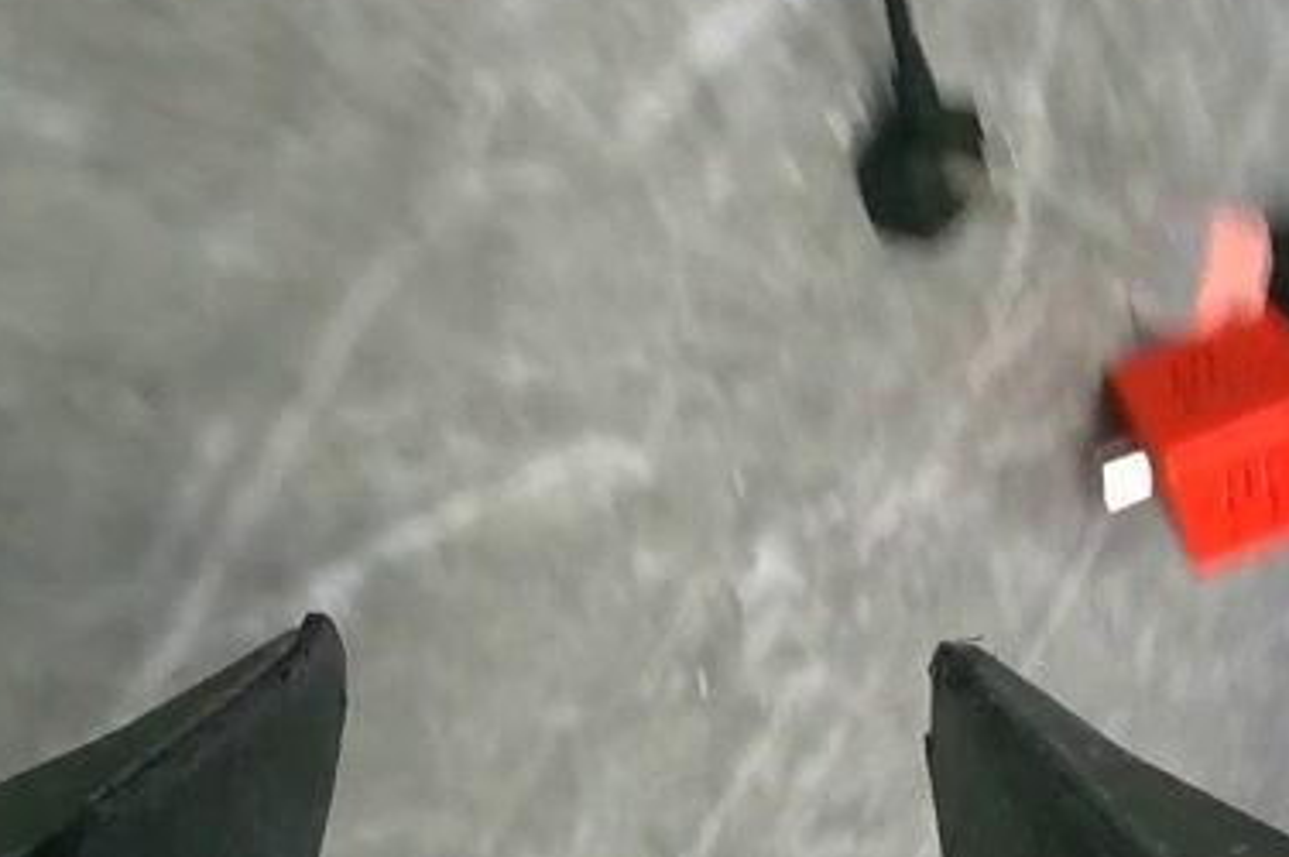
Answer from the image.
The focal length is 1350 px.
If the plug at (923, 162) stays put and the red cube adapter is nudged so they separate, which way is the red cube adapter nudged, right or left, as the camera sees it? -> right
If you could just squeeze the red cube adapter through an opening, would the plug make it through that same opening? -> yes
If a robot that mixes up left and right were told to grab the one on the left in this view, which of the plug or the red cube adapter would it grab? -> the red cube adapter
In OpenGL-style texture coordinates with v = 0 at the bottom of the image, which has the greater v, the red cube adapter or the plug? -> the plug
